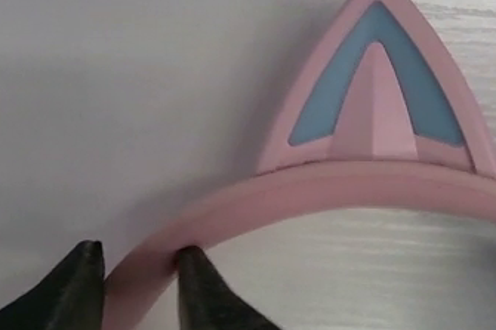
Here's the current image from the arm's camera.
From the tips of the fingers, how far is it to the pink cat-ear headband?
Approximately 6.6 cm
